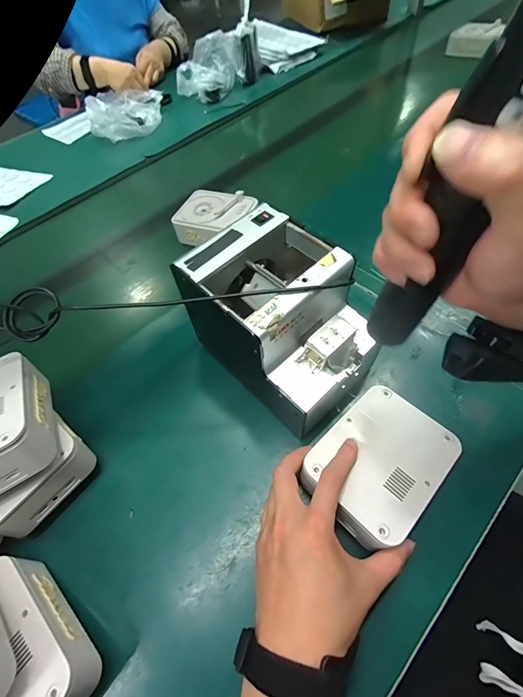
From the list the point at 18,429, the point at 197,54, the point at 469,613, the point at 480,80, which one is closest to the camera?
the point at 480,80

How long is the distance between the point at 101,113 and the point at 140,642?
95.0 cm

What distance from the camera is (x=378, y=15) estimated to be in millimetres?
1049

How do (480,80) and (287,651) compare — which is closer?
(480,80)

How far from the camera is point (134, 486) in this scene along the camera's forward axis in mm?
355

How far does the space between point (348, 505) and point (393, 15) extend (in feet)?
4.961

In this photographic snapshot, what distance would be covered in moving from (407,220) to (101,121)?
86.5cm

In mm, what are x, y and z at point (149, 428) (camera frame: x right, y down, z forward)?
(-131, 95, 393)

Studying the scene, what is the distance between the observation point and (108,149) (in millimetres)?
811

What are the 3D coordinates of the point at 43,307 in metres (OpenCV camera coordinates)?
(-0.322, -0.060, 0.495)

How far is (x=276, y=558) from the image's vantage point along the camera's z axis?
24.8 centimetres

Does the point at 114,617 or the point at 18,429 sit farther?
the point at 114,617

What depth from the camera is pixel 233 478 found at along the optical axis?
356mm

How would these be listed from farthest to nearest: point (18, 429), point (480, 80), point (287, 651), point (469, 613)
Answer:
point (469, 613), point (18, 429), point (287, 651), point (480, 80)

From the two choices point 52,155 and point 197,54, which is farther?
point 197,54

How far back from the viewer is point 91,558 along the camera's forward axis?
319mm

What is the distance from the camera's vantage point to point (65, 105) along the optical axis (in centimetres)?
102.4

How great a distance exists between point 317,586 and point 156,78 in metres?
1.272

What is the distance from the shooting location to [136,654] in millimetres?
288

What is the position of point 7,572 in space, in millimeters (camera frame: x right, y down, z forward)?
(-213, 187, 280)

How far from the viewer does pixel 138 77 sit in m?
0.898

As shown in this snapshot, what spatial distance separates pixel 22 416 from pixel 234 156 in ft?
3.141

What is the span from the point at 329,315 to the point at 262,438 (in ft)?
0.509
